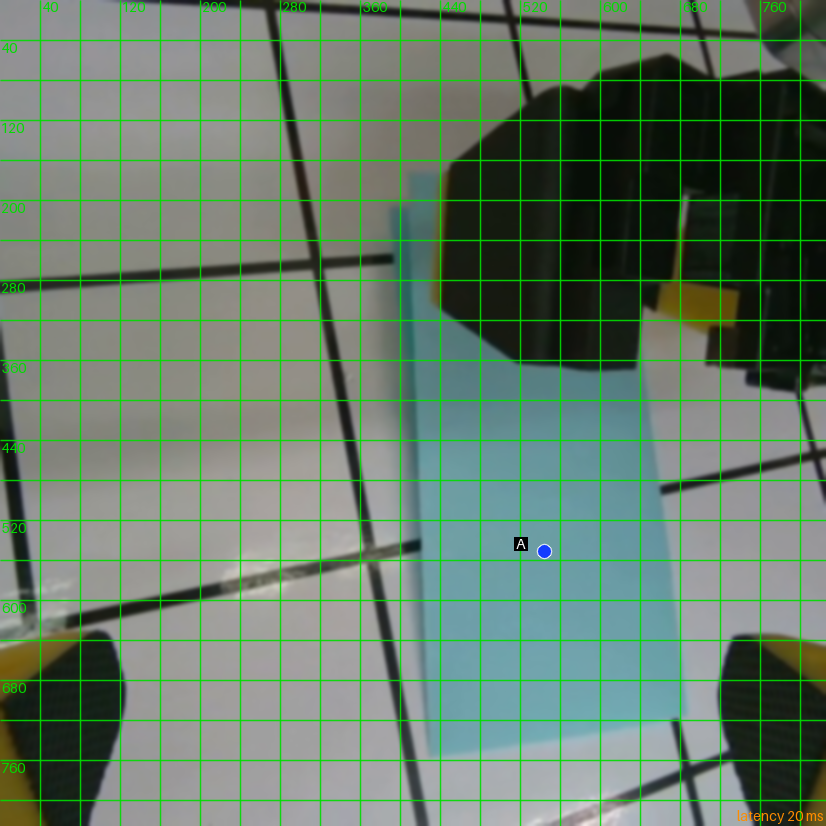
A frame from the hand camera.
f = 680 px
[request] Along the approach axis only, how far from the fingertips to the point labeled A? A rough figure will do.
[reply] 13 cm
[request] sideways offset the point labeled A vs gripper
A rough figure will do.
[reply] 4 cm to the right
